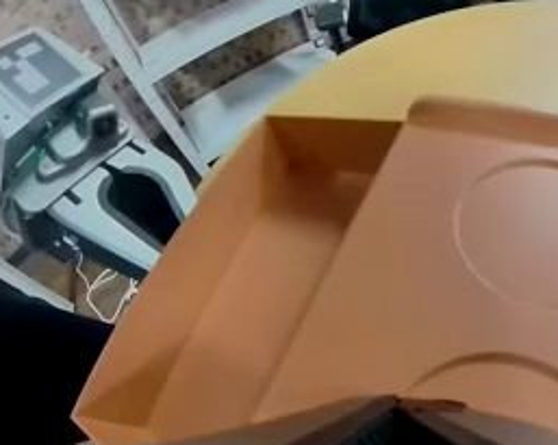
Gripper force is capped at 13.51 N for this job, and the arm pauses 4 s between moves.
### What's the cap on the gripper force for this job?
13.51 N

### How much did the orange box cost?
Can't tell from the photo.

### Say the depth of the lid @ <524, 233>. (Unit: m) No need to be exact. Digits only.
0.11

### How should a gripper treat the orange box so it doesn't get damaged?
Hold it gently by an edge or wall and avoid squeezing hard enough to bend it.

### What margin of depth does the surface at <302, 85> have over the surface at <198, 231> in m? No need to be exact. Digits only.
0.16

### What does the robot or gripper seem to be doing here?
Apparently handling an orange box.

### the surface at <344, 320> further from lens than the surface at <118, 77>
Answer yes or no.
No

